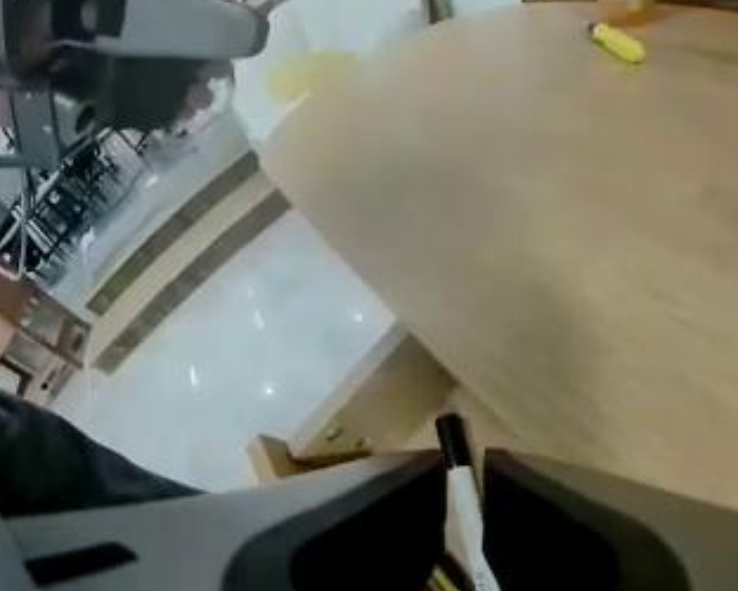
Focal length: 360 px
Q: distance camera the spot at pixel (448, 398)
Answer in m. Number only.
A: 0.272
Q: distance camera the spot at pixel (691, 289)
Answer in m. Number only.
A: 0.113
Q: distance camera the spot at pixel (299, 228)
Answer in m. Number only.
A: 1.333
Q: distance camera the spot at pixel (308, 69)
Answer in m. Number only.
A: 1.291
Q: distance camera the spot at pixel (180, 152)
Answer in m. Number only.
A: 2.024
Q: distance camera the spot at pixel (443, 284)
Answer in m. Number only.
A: 0.191
